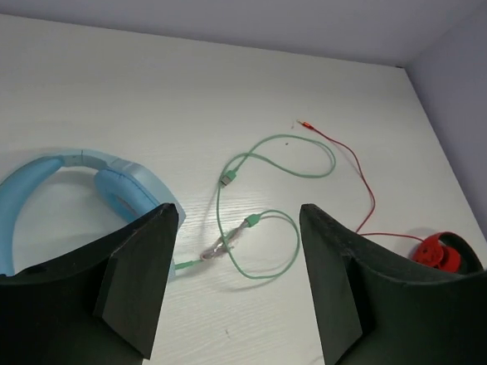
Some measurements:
(1) The gripper needs to line up with the headphones located at (128,186); what side-to-side move does that take?
Solution: That's 12.8 cm to the left.
(2) Forward distance along the gripper's pointing direction, fingertips to the headphones located at (128,186)?
Solution: 13.4 cm in the pointing direction.
